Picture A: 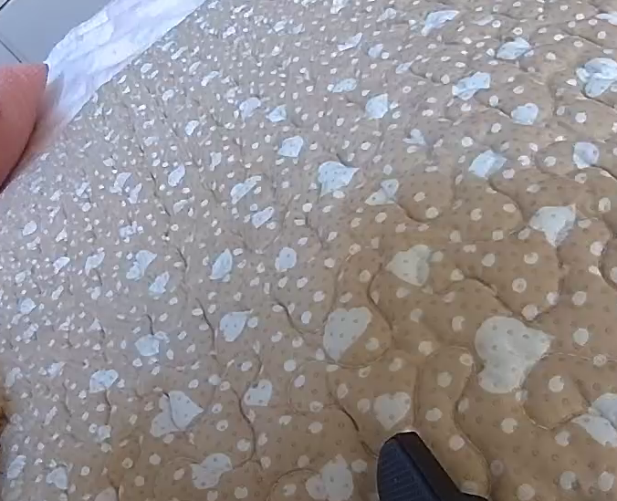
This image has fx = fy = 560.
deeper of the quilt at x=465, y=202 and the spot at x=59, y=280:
the spot at x=59, y=280
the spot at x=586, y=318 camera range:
0.142 metres
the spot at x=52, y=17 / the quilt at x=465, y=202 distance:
1.880 metres
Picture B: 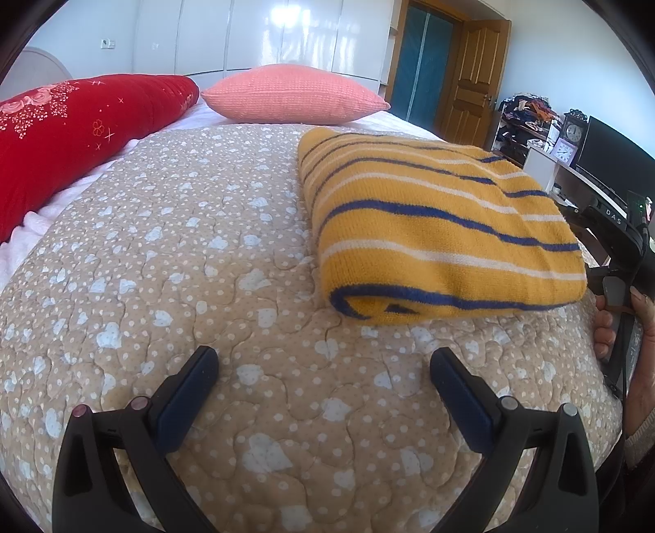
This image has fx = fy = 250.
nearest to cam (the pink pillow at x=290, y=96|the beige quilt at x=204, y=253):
the beige quilt
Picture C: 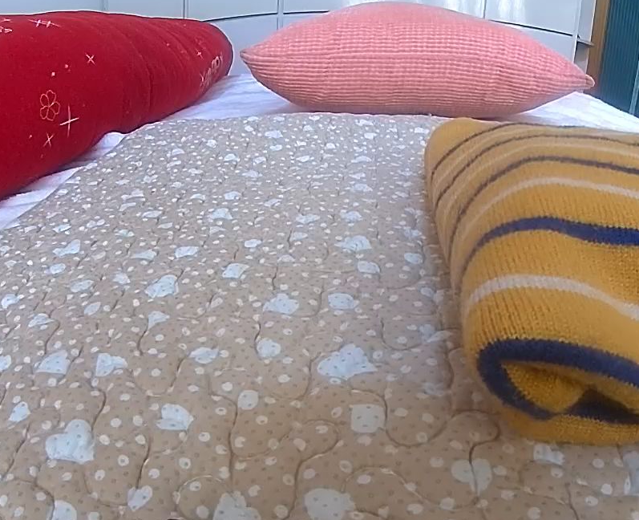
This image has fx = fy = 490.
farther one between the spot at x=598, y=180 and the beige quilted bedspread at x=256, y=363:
the beige quilted bedspread at x=256, y=363
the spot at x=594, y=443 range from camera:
0.111 metres
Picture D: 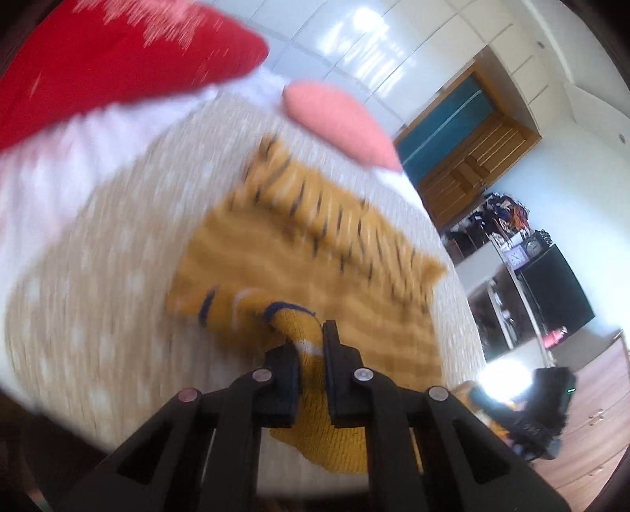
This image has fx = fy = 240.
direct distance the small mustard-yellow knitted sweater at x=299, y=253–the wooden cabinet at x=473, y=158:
3.001 metres
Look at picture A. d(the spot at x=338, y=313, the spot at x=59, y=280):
0.227 metres
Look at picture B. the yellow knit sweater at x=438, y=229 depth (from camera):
0.101 metres
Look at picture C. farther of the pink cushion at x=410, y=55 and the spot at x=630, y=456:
the pink cushion at x=410, y=55
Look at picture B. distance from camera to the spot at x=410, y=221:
0.104 metres
